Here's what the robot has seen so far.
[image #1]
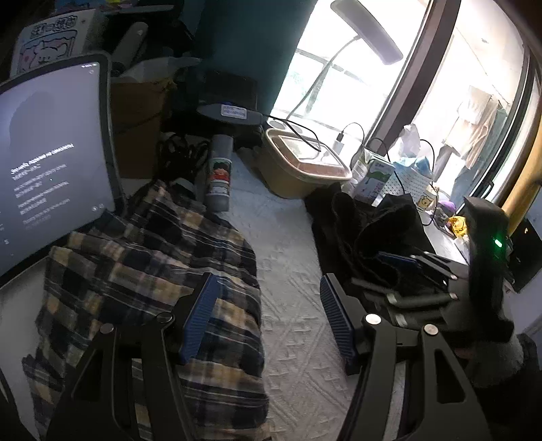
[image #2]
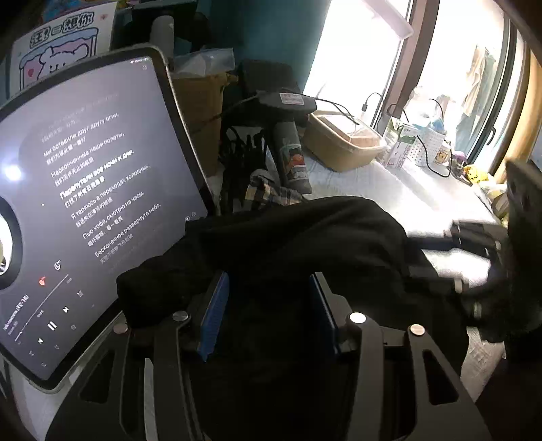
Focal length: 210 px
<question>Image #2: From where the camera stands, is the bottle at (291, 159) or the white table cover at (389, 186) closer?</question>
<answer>The bottle.</answer>
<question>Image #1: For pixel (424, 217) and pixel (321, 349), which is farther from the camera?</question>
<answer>Pixel (424, 217).</answer>
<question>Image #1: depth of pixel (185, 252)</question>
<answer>167 millimeters.</answer>
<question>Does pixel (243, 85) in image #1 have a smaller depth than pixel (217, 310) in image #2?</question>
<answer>No.</answer>
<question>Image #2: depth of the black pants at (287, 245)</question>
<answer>132 millimeters.</answer>
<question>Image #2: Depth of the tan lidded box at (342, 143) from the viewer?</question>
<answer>273 millimeters.</answer>
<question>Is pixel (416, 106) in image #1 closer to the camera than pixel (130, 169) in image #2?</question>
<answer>No.</answer>
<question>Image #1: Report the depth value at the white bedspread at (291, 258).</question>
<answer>236 millimeters.</answer>
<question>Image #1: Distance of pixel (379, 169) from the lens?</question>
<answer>331 millimeters.</answer>
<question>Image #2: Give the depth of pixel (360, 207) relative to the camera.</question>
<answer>168 millimeters.</answer>
